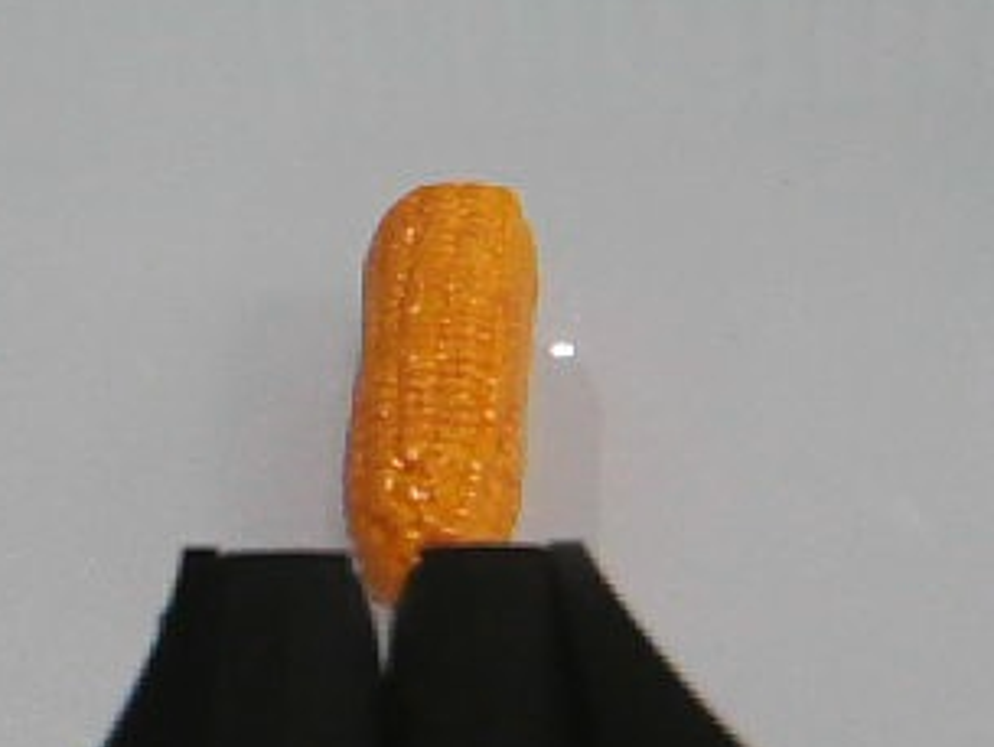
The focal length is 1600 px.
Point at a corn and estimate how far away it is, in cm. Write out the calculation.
Position in the image: (438, 376)
Edge pixels: (352, 388), (530, 405)
Span in pixels = sqrt((530 - 352)^2 + (405 - 388)^2) = 179 px
True span: about 4.0 cm
Depth = focal length * true span / span in pixels = 1600 * 4.0 / 179 = 35.8 cm
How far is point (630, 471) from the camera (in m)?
0.378
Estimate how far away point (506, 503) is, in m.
0.336
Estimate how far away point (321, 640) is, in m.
0.100
